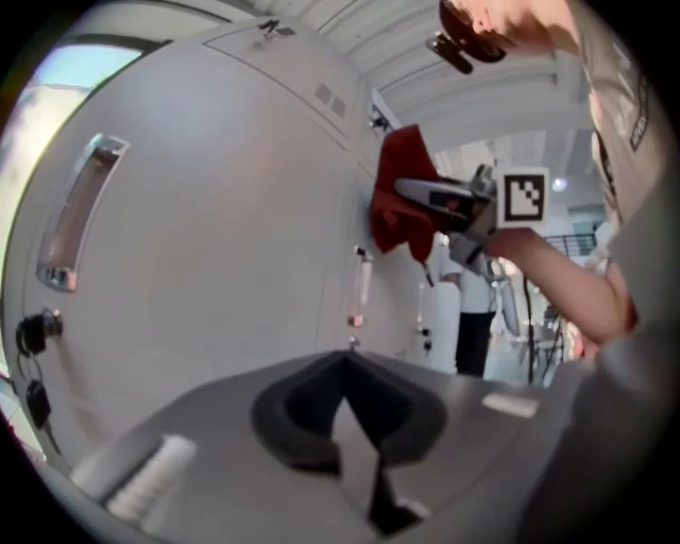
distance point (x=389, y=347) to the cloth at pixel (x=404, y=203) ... 250 mm
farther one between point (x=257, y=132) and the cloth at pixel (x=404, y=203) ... The cloth at pixel (x=404, y=203)
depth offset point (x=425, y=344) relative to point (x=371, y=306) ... 145 mm
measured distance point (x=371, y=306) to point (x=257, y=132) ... 261 mm
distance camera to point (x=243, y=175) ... 113 mm
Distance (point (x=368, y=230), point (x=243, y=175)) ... 181 mm
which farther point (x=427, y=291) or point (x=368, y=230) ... Point (x=427, y=291)
